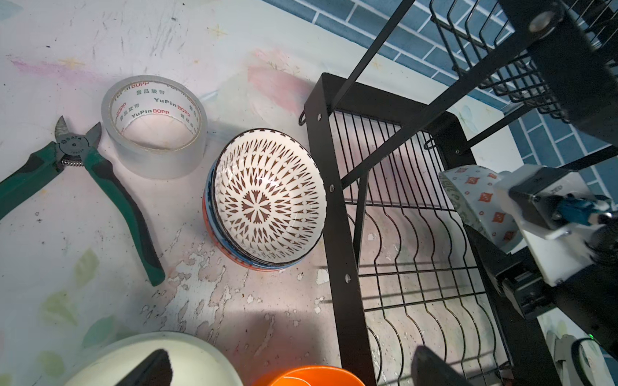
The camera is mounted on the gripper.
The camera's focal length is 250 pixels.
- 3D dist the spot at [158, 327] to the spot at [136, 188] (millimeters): 132
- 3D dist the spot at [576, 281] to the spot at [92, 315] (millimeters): 403
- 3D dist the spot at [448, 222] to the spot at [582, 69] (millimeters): 356
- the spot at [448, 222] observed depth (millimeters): 453
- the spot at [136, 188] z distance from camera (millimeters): 245
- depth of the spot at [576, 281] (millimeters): 214
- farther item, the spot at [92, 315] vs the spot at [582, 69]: spot at [92, 315]
